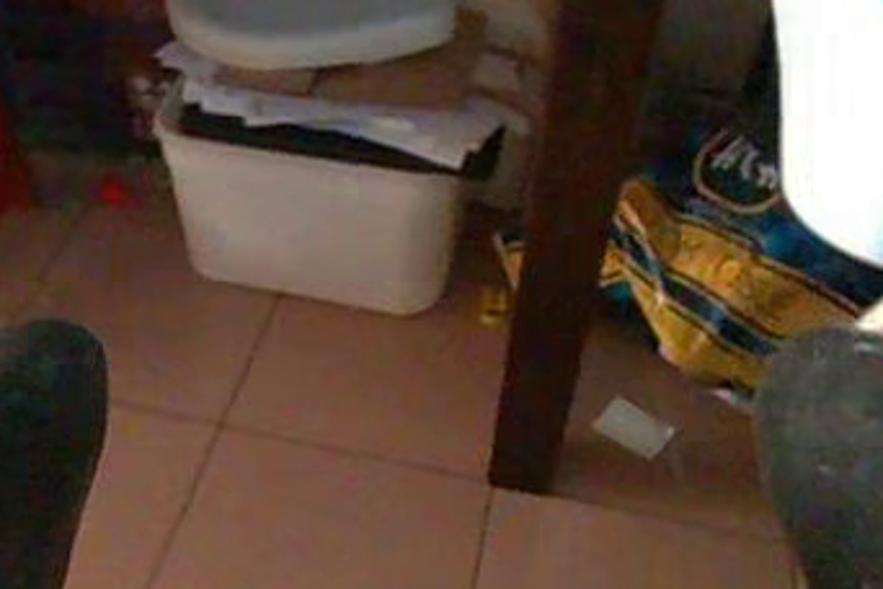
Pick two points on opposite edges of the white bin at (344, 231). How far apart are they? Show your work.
Actual size ≈ 29.3 cm
Edges: (175, 183), (451, 261)
Apparent size = sqrt((451 - 175)^2 + (261 - 183)^2) = 287 px
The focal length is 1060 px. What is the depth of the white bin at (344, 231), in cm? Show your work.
Depth = focal length * actual size / apparent size = 1060 * 29.3 / 287 = 108.2 cm
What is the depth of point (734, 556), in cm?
93.0
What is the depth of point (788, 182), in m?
0.24
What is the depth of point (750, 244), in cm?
90.8
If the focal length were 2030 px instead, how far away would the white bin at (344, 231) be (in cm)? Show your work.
Depth = focal length * actual size / apparent size = 2030 * 29.3 / 287 = 207.2 cm
